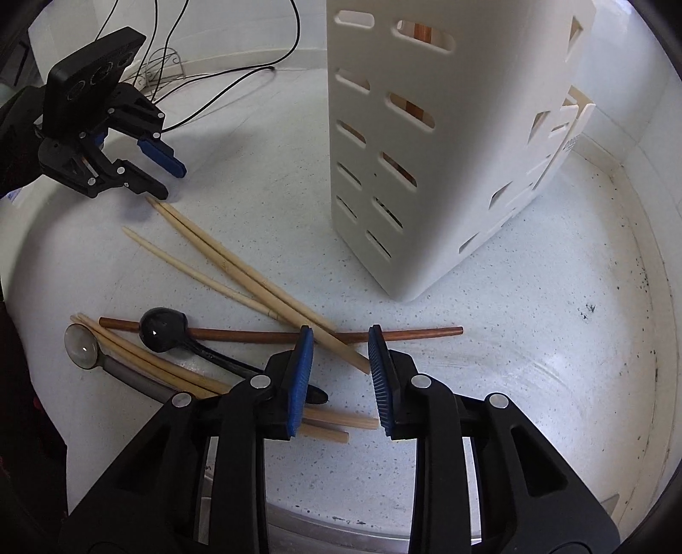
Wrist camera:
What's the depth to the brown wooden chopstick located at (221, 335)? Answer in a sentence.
The camera is separated from the brown wooden chopstick located at (221, 335) by 13.4 centimeters.
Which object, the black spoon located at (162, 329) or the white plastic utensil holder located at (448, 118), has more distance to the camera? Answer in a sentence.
When the black spoon located at (162, 329) and the white plastic utensil holder located at (448, 118) are compared by camera distance, the farther is the black spoon.
